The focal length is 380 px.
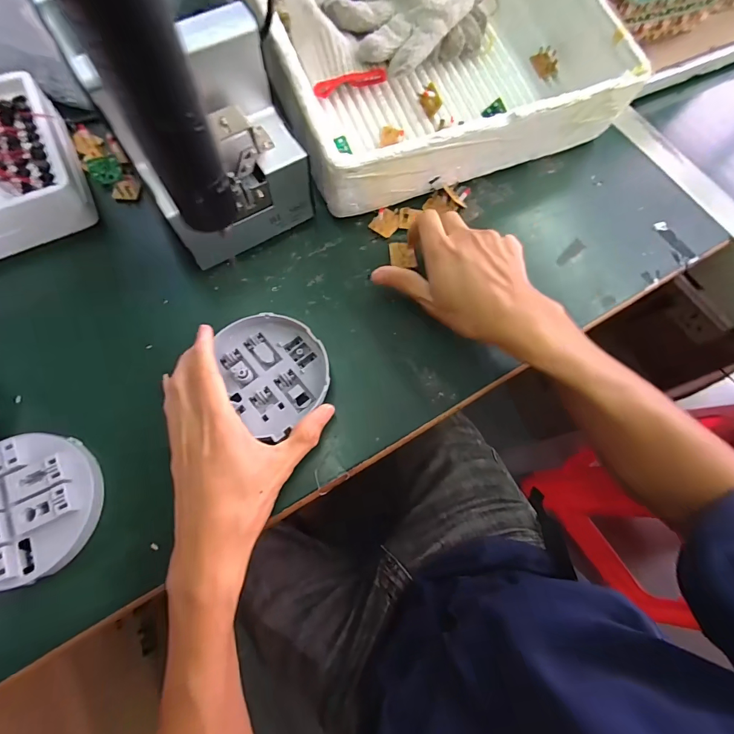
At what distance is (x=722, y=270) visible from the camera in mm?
416

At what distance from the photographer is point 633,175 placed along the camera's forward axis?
1.353 feet

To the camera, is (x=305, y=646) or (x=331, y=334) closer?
(x=331, y=334)

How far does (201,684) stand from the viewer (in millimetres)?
225

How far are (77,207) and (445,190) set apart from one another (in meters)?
0.342

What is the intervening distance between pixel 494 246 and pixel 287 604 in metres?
0.469

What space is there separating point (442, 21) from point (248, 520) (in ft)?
1.605

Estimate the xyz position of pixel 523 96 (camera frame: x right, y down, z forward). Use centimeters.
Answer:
(17.0, -29.3, 41.0)

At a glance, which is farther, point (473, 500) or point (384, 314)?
point (473, 500)

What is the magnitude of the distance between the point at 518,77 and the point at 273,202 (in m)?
0.316

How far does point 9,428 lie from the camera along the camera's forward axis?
311 millimetres

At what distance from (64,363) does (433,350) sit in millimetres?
331

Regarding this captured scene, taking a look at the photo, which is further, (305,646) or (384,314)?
(305,646)

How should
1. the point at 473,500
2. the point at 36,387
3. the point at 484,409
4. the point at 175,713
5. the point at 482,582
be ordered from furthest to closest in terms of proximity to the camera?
the point at 484,409 → the point at 473,500 → the point at 482,582 → the point at 36,387 → the point at 175,713

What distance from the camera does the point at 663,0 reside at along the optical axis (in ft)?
1.309

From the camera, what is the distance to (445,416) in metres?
0.327

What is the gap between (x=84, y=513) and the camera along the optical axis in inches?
10.84

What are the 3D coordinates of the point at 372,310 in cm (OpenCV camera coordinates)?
(0.5, -5.3, 35.6)

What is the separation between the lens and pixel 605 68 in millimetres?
382

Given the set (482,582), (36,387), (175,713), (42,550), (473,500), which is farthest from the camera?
(473,500)

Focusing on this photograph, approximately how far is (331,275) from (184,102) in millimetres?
215

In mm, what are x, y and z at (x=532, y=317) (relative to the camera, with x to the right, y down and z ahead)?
(123, -37, 281)

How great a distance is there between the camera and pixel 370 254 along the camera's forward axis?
1.220ft
